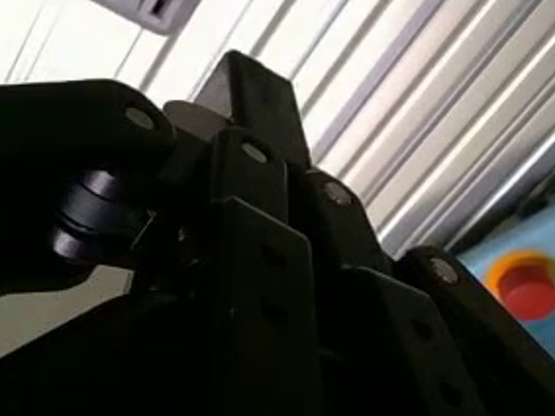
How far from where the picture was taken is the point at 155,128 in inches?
4.36

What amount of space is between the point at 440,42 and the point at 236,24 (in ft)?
0.330

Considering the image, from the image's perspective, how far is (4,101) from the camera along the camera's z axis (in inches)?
3.81

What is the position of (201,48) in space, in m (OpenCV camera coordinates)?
(-0.038, -0.079, 0.379)

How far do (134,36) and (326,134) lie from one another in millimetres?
114

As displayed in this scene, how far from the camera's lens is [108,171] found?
103mm

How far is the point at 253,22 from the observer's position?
0.371 meters

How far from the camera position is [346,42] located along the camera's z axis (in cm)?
38.1

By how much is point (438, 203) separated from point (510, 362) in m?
0.344

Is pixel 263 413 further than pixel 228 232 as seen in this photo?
No

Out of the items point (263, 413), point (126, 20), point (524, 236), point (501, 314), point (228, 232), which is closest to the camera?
point (263, 413)

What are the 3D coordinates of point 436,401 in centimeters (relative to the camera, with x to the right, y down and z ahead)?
(1.6, 2.0, 8.3)

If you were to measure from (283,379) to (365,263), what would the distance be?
39mm

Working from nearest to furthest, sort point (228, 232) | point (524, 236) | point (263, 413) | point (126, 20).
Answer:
1. point (263, 413)
2. point (228, 232)
3. point (126, 20)
4. point (524, 236)

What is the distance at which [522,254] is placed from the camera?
415mm

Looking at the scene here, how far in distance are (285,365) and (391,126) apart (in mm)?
343

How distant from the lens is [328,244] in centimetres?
11.2

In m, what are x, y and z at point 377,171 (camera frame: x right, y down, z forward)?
(0.054, -0.020, 0.428)

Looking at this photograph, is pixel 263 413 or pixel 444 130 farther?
pixel 444 130

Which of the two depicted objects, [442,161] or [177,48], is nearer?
[177,48]

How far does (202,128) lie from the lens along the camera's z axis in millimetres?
129

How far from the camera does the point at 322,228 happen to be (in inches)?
4.54

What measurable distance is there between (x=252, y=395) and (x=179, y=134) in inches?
2.22
